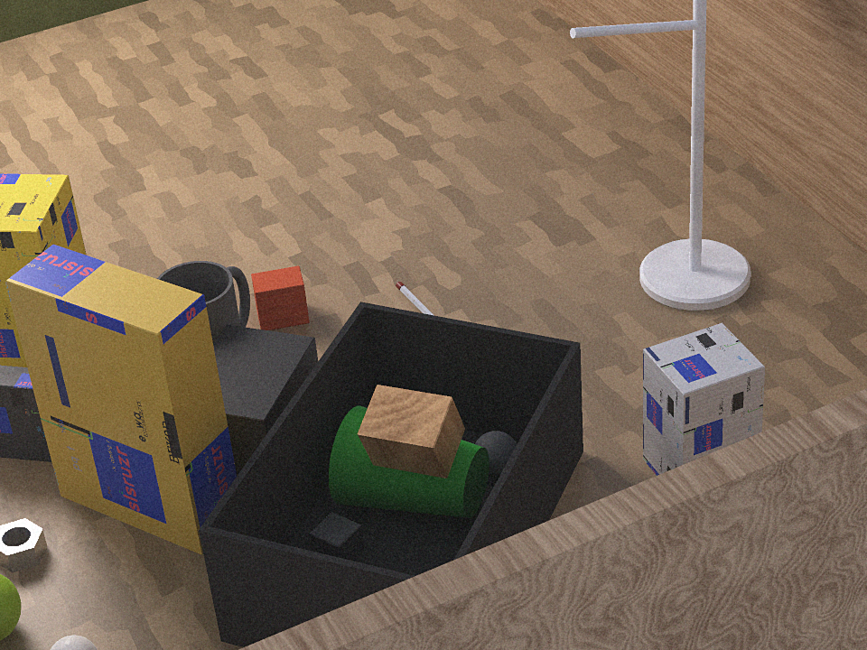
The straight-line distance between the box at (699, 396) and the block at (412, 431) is 0.2 m.
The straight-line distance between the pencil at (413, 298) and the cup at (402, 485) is 0.3 m.
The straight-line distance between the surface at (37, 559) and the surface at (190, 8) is 1.0 m.
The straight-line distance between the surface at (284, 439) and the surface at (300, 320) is 0.3 m.
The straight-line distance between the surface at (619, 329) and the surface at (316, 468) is 0.3 m.
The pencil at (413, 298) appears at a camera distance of 1.8 m.
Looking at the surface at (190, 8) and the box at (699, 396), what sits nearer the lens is the box at (699, 396).
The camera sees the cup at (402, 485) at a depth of 1.5 m.
